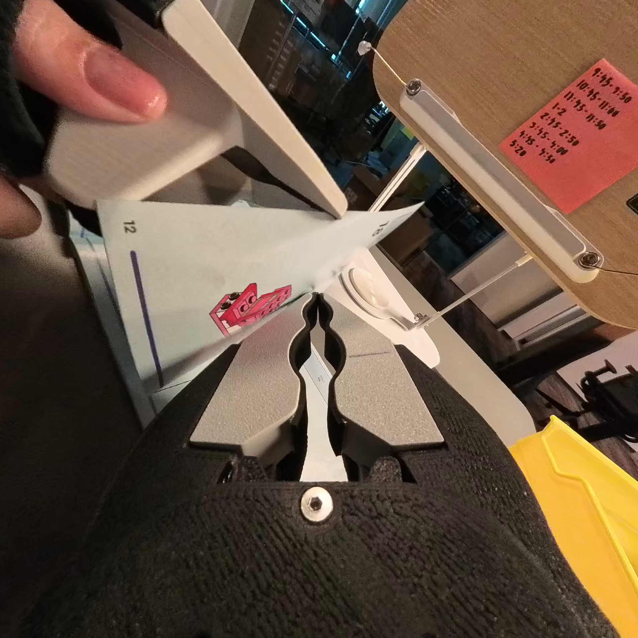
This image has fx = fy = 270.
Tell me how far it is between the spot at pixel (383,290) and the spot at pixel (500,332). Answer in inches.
157.3 inches

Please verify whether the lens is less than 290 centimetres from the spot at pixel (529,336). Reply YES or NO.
NO

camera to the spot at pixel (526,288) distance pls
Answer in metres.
3.308 metres

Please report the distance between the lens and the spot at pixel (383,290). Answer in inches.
13.3 inches

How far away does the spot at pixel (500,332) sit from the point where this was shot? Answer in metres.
3.571 metres

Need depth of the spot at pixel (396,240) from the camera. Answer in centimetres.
261.4 centimetres

